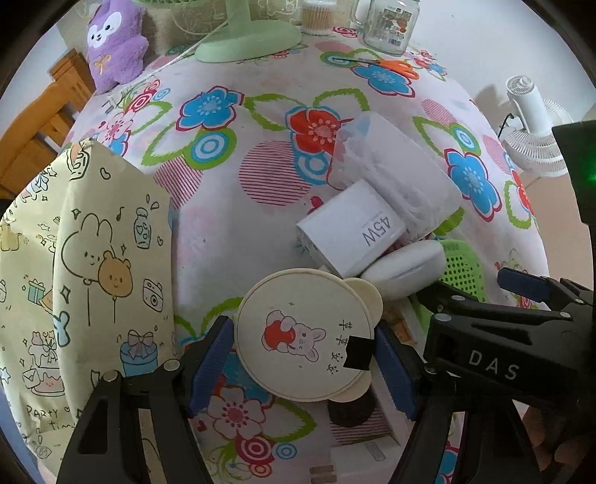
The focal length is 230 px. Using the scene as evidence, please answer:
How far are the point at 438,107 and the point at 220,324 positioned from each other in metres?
0.330

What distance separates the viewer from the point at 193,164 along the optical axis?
17.0cm

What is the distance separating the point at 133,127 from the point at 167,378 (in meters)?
0.282

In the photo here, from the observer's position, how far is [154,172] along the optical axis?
6.60 inches

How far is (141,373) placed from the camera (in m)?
0.083

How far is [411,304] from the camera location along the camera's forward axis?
5.53 inches

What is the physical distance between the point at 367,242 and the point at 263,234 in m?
0.071

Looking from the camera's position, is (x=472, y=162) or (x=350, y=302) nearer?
(x=350, y=302)

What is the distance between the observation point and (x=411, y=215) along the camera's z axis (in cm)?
12.9

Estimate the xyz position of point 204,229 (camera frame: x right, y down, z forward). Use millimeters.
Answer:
(-70, -23, 156)

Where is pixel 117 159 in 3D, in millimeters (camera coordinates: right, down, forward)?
(-91, -50, 78)

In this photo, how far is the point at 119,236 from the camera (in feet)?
0.273

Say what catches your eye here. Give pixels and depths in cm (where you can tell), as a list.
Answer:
- yellow patterned box (75, 268)
- bear drawing (304, 337): 11.1 cm
- white oval case (403, 268): 11.9 cm
- floral tablecloth (242, 223): 15.7 cm
- purple plush (115, 40)
- glass jar (387, 20)

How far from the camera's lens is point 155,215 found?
12.0cm

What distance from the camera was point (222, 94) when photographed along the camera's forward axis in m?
0.195

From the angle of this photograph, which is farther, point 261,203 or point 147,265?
point 261,203

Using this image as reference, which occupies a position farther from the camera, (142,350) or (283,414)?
(283,414)

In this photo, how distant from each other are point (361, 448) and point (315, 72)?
37.0 cm
